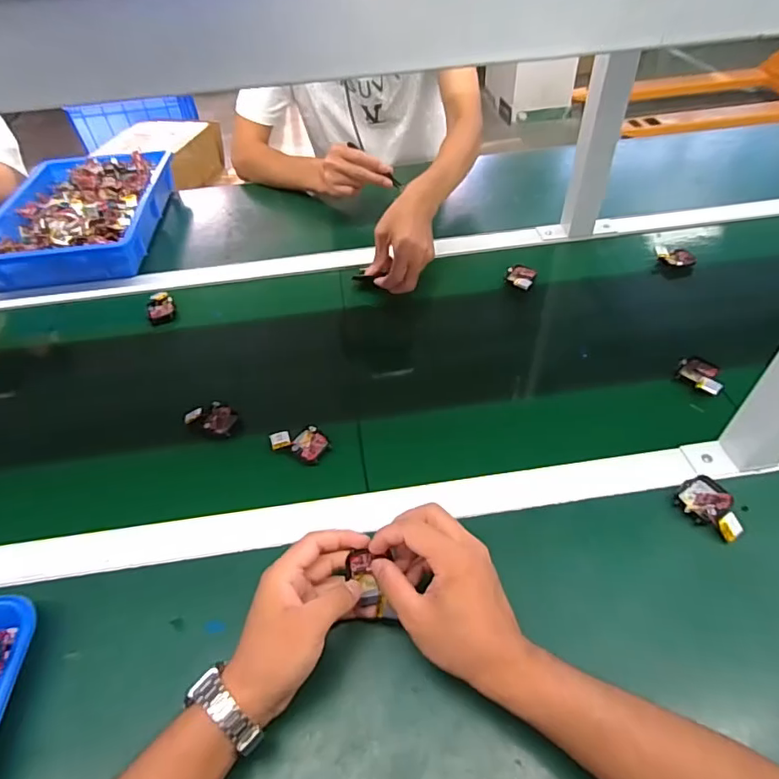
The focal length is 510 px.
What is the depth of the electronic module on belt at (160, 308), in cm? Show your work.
Edges: (161, 292), (161, 325)
Real size ≈ 4.7 cm
Size in the image = 325 - 292 = 33 px
Depth = focal length * real size / size in the image = 510 * 4.7 / 33 = 72.6 cm
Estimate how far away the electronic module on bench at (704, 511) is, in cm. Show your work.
Edges: (682, 484), (743, 531)
Real size ≈ 7.1 cm
Size in the image = sqrt((743 - 682)^2 + (531 - 484)^2) = 77 px
Depth = focal length * real size / size in the image = 510 * 7.1 / 77 = 47.0 cm
